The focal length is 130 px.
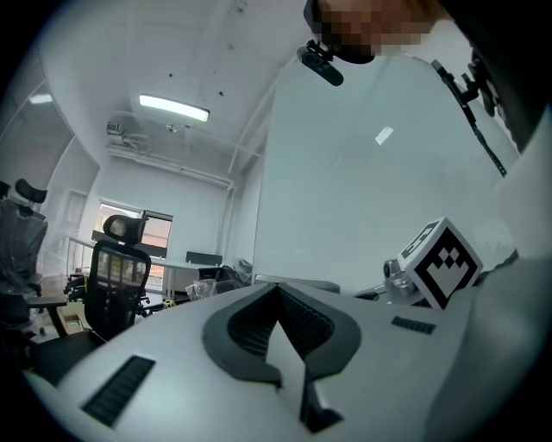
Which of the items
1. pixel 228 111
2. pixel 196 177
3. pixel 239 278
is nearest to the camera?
pixel 239 278

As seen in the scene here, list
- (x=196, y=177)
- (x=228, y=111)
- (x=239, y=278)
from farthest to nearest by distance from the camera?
1. (x=196, y=177)
2. (x=228, y=111)
3. (x=239, y=278)

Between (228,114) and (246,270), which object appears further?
(228,114)

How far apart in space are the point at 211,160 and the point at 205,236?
2155 millimetres

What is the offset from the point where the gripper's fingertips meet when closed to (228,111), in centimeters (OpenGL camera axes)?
(-100.8, 233.2, -206.8)

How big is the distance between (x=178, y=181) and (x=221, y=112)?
1.986 meters

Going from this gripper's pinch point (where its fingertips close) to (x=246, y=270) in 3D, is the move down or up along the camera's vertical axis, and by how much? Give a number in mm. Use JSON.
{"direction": "down", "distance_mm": 491}

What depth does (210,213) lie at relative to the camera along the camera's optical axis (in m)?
3.175

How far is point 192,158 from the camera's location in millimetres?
3033

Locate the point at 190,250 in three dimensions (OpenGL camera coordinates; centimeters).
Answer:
(-203.9, -71.2, -271.0)

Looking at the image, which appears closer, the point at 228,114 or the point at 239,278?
the point at 239,278

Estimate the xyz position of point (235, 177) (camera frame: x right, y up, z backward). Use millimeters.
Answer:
(-1251, 1295, -3706)

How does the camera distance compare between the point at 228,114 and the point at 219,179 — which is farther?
the point at 219,179

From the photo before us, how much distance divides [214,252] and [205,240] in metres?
0.366

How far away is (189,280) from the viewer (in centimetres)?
243.7

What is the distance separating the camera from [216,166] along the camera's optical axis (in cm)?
337.6

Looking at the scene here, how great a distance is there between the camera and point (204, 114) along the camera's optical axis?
152.1cm

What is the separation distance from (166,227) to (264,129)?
318.3cm

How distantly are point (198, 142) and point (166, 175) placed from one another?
48.16 inches

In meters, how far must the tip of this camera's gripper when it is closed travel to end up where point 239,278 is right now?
1.408

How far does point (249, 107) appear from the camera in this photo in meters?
2.111

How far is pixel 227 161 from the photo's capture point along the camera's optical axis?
11.507 feet

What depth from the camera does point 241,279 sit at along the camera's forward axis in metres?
1.294

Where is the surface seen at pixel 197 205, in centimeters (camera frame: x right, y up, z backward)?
(-203.9, 37.6, -303.0)

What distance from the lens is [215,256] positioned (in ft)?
9.364

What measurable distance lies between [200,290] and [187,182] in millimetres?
2919
